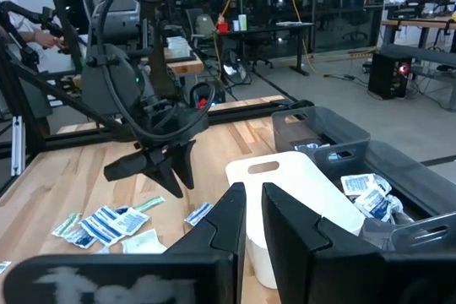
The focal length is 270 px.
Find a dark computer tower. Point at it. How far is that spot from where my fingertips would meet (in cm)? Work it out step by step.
Where the fingertips would meet: at (260, 198), depth ≈ 10.9 cm
Dark computer tower: at (391, 67), depth ≈ 293.1 cm
Ahead = object depth - fingertip depth = 293.1 - 10.9 = 282.2 cm
Right of the fingertips ≈ 169.1 cm
Down from the fingertips ≈ -93.1 cm
Straight-line distance = sqrt(ahead^2 + right^2 + down^2) = sqrt(282.2^2 + 169.1^2 + (-93.1)^2) = 341.9 cm
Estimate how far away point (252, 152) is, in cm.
64.7
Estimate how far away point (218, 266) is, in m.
0.04
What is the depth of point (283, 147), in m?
0.62
